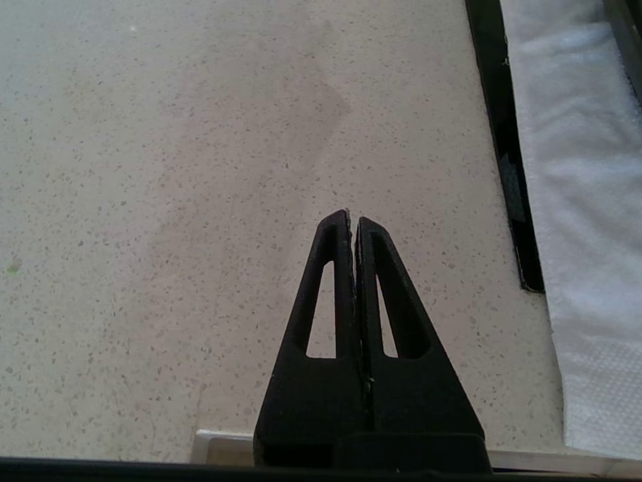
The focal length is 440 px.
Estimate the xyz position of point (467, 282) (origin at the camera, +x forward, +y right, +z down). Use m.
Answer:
(0.289, 0.096, 0.028)

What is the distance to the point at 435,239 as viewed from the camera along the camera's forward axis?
0.996ft

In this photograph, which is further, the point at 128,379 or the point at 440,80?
the point at 440,80

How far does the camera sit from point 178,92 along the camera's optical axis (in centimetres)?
37.2

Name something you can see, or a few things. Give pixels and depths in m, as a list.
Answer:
- white towel (605, 267): 0.295 m

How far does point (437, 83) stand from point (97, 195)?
292 mm

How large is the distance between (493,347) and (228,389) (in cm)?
16.3

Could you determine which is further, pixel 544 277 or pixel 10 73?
pixel 10 73

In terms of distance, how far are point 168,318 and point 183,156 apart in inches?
5.19

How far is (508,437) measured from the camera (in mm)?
246

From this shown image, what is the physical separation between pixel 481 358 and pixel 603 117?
221 mm

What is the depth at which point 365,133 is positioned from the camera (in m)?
0.350

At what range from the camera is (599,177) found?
32.4cm

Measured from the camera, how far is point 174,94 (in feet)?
1.218

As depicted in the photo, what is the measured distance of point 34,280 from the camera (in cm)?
28.7

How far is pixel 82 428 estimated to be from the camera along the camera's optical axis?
244 millimetres

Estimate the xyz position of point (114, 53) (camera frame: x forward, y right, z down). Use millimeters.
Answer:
(399, -194, -176)
